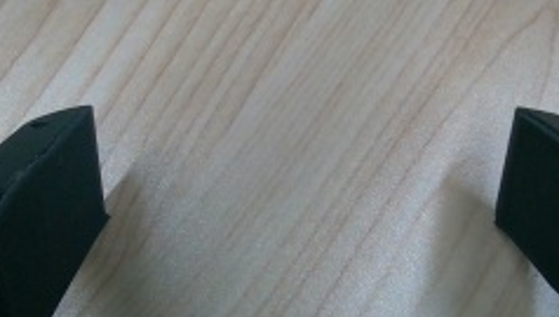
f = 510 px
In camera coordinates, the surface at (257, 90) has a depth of 11 cm.
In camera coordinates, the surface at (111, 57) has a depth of 12 cm.
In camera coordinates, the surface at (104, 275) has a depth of 10 cm.
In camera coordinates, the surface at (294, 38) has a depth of 12 cm.
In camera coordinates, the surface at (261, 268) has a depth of 10 cm.
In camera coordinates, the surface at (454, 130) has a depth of 11 cm.
